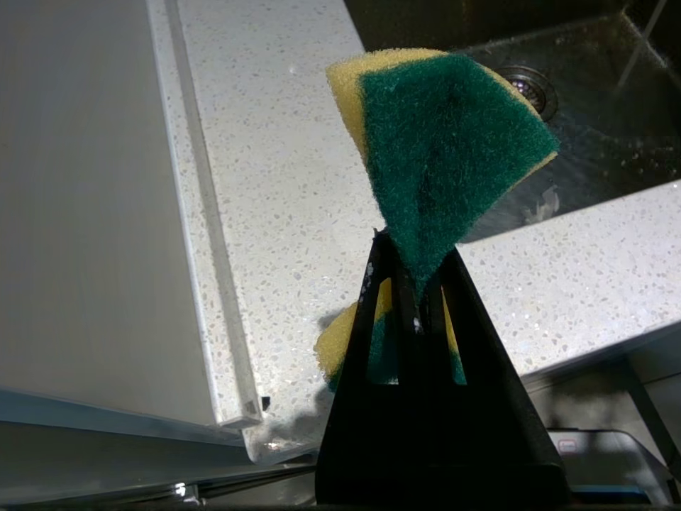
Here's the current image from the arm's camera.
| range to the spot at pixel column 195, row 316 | 10.7 inches. |
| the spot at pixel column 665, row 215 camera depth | 12.2 inches. |
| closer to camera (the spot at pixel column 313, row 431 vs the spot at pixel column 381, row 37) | The spot at pixel column 313, row 431. |
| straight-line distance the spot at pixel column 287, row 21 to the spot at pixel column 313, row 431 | 12.5 inches. |
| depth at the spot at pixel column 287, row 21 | 15.3 inches. |
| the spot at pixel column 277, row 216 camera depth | 12.5 inches. |
